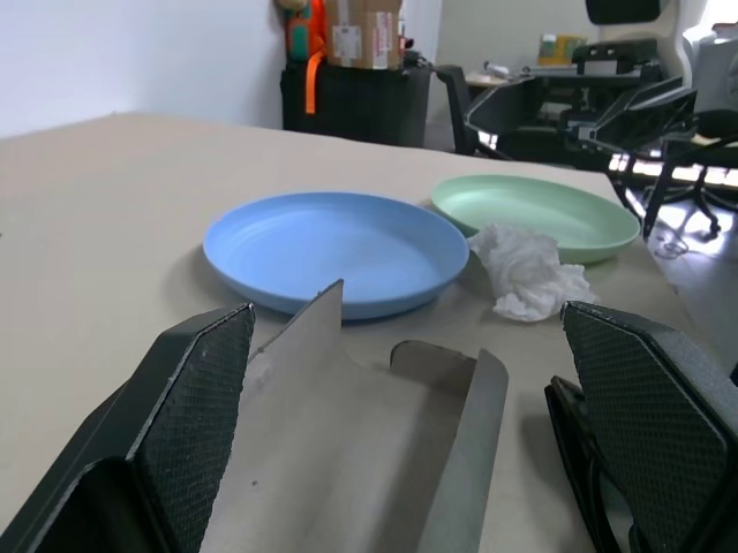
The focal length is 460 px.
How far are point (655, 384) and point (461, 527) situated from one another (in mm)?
99

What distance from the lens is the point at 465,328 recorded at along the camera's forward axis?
0.923 feet

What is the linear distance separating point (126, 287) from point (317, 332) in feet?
0.555

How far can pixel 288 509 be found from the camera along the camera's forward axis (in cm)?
17.2

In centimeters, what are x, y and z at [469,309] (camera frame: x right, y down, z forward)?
(6.7, 2.2, 30.1)

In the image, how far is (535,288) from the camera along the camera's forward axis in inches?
12.15

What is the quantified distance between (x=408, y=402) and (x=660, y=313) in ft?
0.661

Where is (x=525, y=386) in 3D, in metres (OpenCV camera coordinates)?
(0.082, 0.058, 0.237)

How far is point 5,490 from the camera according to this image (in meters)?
0.175

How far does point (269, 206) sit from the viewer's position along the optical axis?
407 mm

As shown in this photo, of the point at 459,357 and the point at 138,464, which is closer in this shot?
the point at 138,464

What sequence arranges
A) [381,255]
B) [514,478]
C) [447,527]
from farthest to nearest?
[381,255] > [514,478] > [447,527]

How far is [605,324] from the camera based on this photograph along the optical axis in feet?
0.272

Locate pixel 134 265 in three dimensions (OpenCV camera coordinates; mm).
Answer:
(-174, -8, 333)

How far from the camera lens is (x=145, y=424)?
5.8cm

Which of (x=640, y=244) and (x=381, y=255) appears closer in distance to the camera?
(x=381, y=255)

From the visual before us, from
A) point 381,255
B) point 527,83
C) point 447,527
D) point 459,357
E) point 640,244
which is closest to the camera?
point 447,527

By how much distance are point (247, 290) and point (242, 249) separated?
0.088 meters

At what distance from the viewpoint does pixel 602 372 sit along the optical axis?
0.271 feet

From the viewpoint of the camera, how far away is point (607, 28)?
27.0 centimetres

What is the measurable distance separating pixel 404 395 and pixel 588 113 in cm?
20.5

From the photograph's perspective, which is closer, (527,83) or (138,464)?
(138,464)

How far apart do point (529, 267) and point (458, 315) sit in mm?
59
